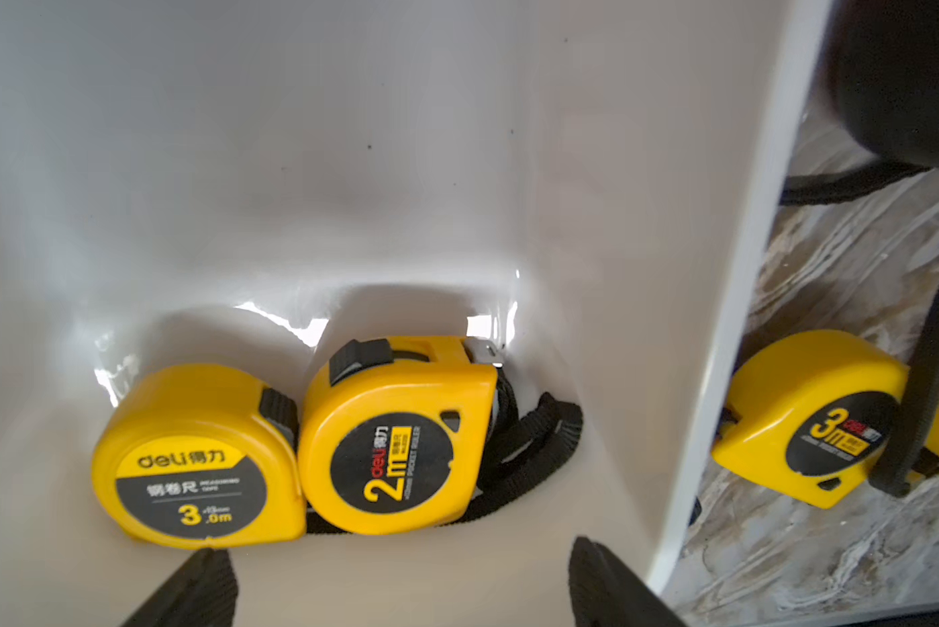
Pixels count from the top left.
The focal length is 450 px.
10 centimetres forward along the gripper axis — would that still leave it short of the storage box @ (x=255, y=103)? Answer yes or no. no
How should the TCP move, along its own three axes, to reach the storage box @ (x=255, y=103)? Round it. The TCP reaches the storage box @ (x=255, y=103) after a tool-frame translation of 0.04 metres left, 0.08 metres up and 0.06 metres forward.
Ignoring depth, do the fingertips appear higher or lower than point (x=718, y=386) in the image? In the image, the fingertips appear lower than point (x=718, y=386).
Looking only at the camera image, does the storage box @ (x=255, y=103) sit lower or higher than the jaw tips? The storage box @ (x=255, y=103) is higher in the camera image.
